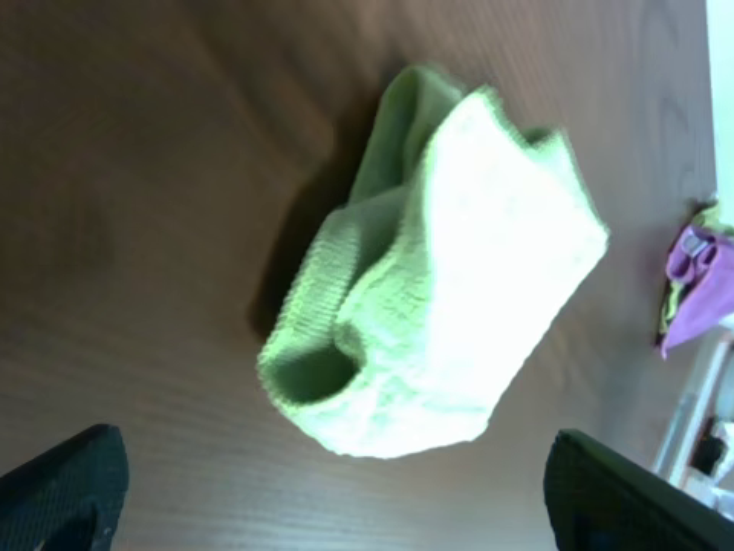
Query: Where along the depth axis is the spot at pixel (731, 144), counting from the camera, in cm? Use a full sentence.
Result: The distance from the camera to the spot at pixel (731, 144) is 62.0 cm.
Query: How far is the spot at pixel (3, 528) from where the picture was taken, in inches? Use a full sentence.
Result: The spot at pixel (3, 528) is at a depth of 2.3 in.
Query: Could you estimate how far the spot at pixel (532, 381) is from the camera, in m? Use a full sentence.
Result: The spot at pixel (532, 381) is at a depth of 0.377 m.
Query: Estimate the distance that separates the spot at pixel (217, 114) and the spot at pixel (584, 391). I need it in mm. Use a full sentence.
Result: The vector from the spot at pixel (217, 114) to the spot at pixel (584, 391) has a length of 453 mm.
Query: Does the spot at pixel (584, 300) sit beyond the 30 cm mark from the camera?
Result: Yes
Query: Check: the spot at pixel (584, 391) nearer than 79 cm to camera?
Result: Yes
